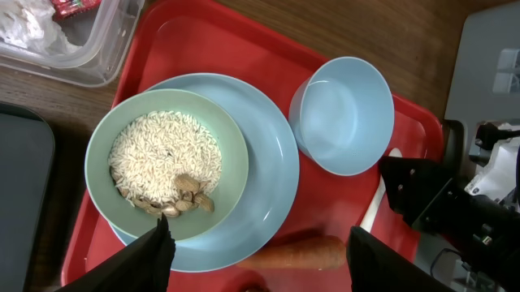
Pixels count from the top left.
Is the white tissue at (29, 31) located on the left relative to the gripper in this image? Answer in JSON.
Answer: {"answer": true}
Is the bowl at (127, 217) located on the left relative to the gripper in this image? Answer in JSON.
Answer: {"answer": true}
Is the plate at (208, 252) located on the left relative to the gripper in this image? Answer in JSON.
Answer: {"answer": true}
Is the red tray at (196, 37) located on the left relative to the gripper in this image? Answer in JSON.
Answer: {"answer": true}
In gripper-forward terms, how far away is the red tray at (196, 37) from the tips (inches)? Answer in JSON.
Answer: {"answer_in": 7.8}
